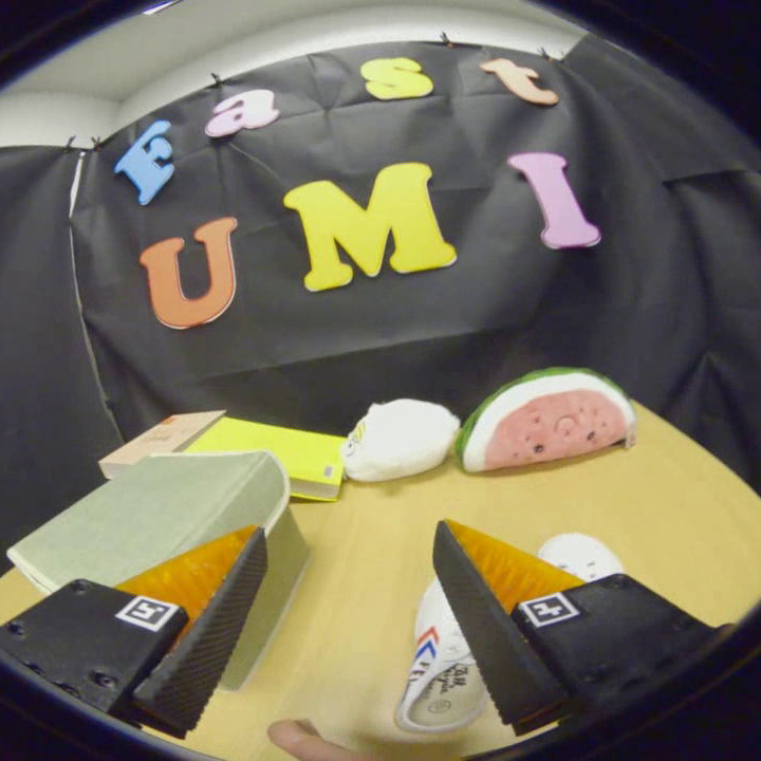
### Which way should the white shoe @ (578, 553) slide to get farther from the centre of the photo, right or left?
right

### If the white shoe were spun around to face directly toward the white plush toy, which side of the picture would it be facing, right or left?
left

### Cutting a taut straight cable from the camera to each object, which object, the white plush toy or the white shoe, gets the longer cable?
the white plush toy

